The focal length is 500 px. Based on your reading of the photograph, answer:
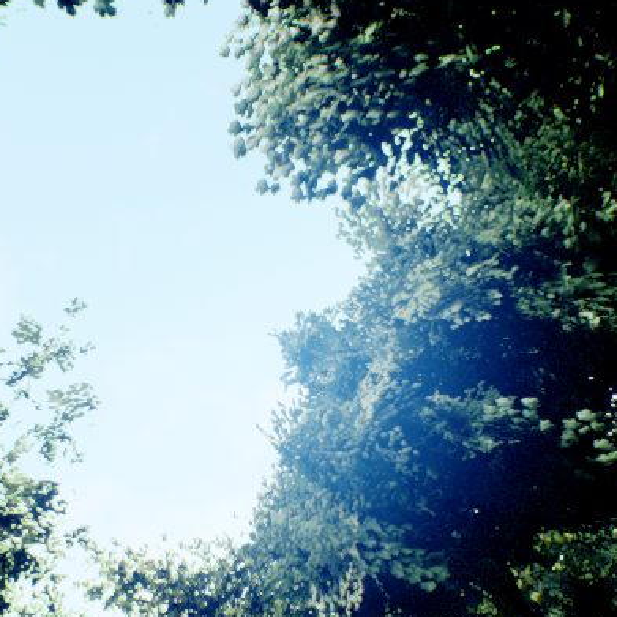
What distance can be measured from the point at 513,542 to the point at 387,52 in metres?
19.2

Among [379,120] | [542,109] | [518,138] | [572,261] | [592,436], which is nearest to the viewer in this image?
[518,138]

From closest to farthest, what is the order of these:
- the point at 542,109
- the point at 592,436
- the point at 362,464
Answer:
the point at 542,109, the point at 362,464, the point at 592,436

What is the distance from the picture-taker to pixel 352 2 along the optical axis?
9.57 m

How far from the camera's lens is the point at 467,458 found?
20832 millimetres

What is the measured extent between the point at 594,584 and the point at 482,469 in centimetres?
2495

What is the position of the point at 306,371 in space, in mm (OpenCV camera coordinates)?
(-220, 4185, 32021)

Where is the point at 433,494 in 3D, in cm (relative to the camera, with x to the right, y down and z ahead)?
(579, 893, 2393)

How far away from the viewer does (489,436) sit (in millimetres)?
20606

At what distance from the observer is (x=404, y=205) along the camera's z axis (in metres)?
27.2

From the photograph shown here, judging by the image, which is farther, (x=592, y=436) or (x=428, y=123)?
(x=592, y=436)

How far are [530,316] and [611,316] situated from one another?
4321mm

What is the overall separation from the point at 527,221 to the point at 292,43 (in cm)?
1893

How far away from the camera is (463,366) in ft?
74.8

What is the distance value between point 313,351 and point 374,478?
9.01 m

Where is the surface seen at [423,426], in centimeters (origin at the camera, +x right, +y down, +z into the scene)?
(504, 545, 2302)

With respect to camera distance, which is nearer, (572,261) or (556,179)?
(556,179)

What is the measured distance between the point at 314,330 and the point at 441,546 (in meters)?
14.6

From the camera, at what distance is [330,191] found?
9.99 meters

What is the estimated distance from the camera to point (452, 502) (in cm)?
2230

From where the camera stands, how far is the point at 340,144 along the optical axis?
725 centimetres

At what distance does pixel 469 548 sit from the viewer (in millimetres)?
21632
